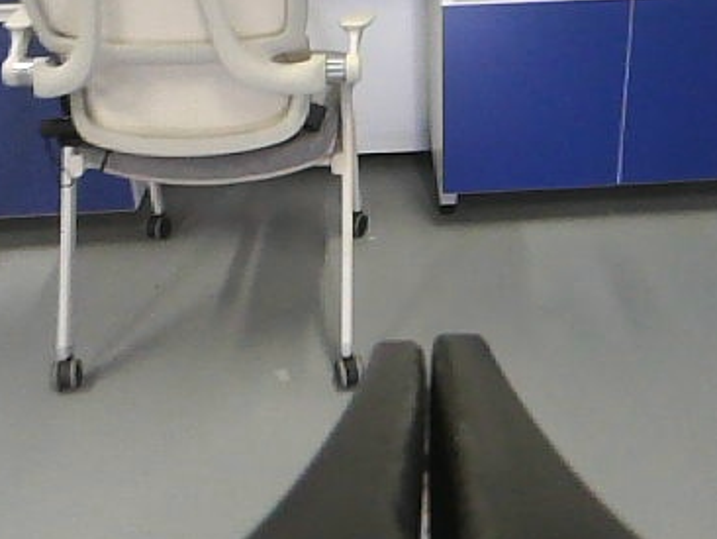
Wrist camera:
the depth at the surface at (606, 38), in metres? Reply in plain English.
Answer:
The estimated depth of the surface at (606, 38) from the camera is 1.928 metres.
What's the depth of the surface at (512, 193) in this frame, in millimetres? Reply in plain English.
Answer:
Looking through the camera, the surface at (512, 193) is about 2200 millimetres away.
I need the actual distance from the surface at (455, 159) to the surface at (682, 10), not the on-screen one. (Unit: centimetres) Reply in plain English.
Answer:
Taking depth into account, the surface at (455, 159) and the surface at (682, 10) are 56.5 centimetres apart.
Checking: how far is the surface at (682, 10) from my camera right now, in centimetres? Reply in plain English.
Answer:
The distance from the camera to the surface at (682, 10) is 189.6 centimetres.
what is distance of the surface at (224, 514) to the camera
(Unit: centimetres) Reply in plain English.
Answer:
Looking through the camera, the surface at (224, 514) is about 144.3 centimetres away.
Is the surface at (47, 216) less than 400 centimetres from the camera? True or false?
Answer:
true
